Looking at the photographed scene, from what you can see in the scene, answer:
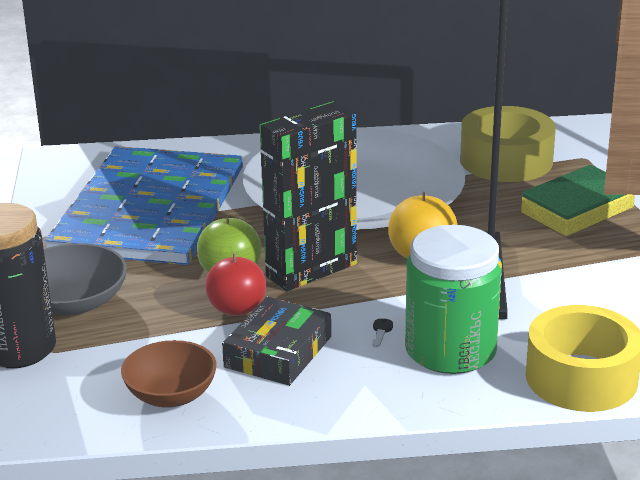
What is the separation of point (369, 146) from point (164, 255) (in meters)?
0.341

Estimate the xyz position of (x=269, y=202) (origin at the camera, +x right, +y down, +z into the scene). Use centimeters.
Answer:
(-5.1, -3.8, 136.7)

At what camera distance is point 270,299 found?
4.365 feet

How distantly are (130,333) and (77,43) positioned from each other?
27.81 inches

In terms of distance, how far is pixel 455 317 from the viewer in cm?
122.9

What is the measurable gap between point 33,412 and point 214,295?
21.5 cm

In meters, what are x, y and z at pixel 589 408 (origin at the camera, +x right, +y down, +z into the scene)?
(0.242, 0.151, 1.212)

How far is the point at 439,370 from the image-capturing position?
1262mm

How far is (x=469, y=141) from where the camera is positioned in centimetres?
160.6

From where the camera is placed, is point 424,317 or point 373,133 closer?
point 424,317

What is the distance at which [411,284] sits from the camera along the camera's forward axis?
124.3 cm

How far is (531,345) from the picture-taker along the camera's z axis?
1229mm

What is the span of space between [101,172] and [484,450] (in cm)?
62.8

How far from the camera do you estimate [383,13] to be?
1.939m

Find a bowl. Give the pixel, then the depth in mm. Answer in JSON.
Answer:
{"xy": [169, 372], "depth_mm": 1267}

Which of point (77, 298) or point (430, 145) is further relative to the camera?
point (430, 145)

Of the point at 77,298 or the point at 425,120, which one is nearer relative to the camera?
the point at 77,298

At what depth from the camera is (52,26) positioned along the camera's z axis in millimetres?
1899
